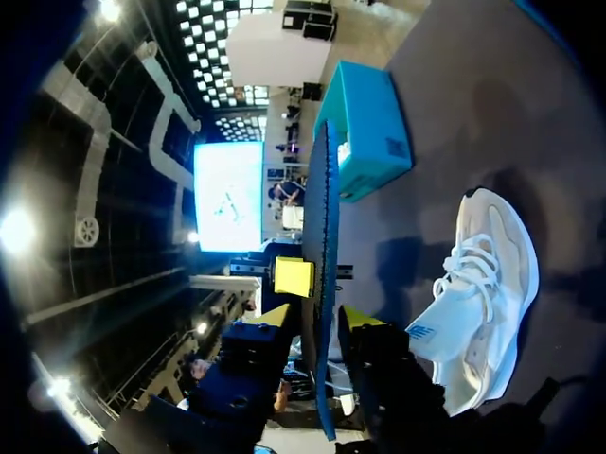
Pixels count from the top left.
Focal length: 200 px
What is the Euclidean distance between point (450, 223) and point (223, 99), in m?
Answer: The vector from point (450, 223) to point (223, 99) has a length of 7.572m.
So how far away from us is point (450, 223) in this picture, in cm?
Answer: The depth of point (450, 223) is 27.2cm.
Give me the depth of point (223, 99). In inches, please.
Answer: From the viewpoint of this photo, point (223, 99) is 205.9in away.
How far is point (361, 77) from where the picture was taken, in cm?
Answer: The camera sees point (361, 77) at a depth of 36.2cm.
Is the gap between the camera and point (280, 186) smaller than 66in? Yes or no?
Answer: no
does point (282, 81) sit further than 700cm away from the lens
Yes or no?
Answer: no
